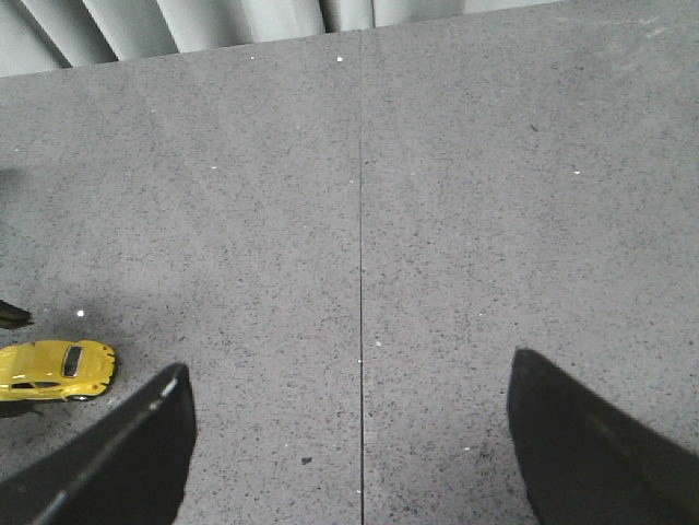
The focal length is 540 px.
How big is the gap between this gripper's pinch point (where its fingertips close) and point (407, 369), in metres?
0.300

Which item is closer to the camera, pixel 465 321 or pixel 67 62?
pixel 465 321

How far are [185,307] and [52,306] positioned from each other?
5.10 inches

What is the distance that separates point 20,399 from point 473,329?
0.364 meters

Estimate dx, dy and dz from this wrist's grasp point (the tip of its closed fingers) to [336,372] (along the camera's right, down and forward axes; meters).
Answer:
(-0.010, 0.063, 0.299)

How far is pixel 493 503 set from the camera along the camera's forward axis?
1.147ft

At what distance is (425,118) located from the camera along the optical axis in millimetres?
548

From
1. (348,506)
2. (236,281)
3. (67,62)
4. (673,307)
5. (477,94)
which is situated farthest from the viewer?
(67,62)

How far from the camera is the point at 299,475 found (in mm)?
379

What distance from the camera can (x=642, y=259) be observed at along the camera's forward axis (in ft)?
1.396

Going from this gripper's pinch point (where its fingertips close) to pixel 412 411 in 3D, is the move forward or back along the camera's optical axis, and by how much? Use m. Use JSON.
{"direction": "forward", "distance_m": 0.273}

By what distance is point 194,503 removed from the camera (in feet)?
1.248

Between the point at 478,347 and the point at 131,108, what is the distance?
0.481m

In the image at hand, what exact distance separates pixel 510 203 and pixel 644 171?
0.386ft

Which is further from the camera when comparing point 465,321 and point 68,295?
point 68,295

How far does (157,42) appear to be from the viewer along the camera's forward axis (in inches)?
27.89

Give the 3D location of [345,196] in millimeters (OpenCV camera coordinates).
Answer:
(0, -51, 510)

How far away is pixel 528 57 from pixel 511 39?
0.113ft

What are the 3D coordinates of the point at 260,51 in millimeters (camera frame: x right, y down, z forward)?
(-103, -239, 653)

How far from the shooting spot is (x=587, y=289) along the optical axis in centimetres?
42.0

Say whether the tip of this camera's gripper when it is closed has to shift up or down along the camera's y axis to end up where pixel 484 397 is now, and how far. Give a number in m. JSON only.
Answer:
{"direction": "down", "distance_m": 0.074}

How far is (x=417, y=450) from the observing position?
0.375 m

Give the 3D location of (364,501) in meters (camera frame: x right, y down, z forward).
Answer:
(0.012, 0.168, 0.363)

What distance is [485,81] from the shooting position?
563 mm

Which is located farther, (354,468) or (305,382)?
(305,382)

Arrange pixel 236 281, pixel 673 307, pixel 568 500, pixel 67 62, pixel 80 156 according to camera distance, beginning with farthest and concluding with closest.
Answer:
pixel 67 62
pixel 80 156
pixel 236 281
pixel 673 307
pixel 568 500

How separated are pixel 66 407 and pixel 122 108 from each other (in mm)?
354
